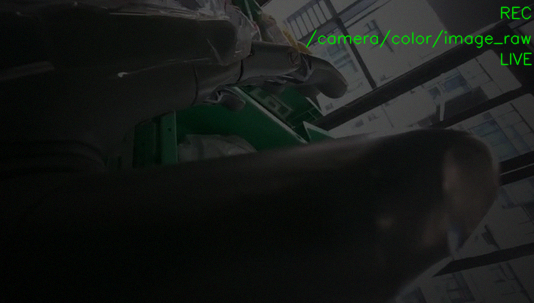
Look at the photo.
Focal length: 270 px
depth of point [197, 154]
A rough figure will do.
34 cm.

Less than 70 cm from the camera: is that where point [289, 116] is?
No.

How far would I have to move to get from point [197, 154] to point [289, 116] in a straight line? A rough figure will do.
55 cm.

